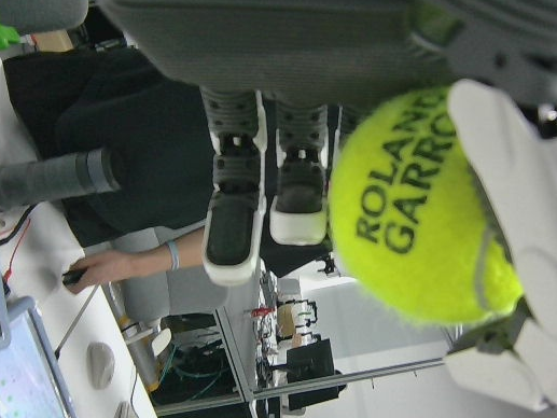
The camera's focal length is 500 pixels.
[request] Which one is closer up, the spot at pixel (22, 217) or the spot at pixel (92, 353)? Format: JSON
[reply] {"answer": "spot at pixel (22, 217)"}
[request] Compute the depth of the spot at pixel (465, 292) in camera coordinates. In cm, please. Format: JSON
[reply] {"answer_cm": 13.6}
[request] What's the range from the camera to the spot at pixel (500, 68)? In cm, please. Format: JSON
[reply] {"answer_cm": 7.6}
[request] From this vantage point, how far off is the spot at pixel (173, 50)? In cm, please. Format: JSON
[reply] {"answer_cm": 10.1}
[request] depth of the spot at pixel (151, 204)
In cm, please. Format: JSON
[reply] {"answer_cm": 109.3}
[request] Give me the range from the camera to the spot at pixel (117, 403). In cm, please. Format: JSON
[reply] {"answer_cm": 117.2}
